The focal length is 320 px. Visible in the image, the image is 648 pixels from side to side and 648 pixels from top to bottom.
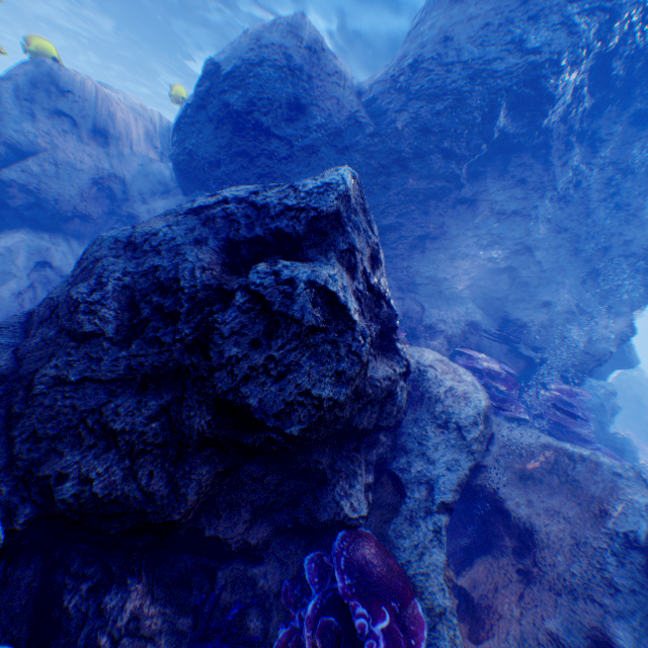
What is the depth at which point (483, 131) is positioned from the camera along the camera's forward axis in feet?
22.7

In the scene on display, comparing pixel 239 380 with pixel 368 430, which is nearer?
pixel 239 380

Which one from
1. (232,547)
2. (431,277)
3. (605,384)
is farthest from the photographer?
(605,384)

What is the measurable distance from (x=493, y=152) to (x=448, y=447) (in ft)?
21.9

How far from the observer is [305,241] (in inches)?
103

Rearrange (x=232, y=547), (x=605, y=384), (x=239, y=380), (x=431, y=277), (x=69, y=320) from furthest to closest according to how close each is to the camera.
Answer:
1. (x=605, y=384)
2. (x=431, y=277)
3. (x=232, y=547)
4. (x=69, y=320)
5. (x=239, y=380)

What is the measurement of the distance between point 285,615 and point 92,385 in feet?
8.79

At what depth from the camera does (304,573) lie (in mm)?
3266

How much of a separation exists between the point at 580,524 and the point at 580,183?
25.2 ft

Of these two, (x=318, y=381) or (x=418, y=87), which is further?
(x=418, y=87)

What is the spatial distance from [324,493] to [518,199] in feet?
25.8

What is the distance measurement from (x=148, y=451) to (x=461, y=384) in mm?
4116

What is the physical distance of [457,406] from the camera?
4.40 m

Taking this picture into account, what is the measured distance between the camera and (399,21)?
11.7 m

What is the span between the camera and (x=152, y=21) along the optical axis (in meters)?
17.4

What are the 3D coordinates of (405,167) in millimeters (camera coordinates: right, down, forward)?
(1771, -3399, 7039)

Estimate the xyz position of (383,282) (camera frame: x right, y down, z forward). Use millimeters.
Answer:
(575, -398, 3146)

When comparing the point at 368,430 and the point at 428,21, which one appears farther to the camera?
the point at 428,21

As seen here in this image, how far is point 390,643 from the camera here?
7.47 feet

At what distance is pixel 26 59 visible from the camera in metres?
33.2

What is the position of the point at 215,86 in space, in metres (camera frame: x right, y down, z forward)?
(-2.13, -4.65, 6.34)

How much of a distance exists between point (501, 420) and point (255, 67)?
791cm

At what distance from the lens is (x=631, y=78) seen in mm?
6980
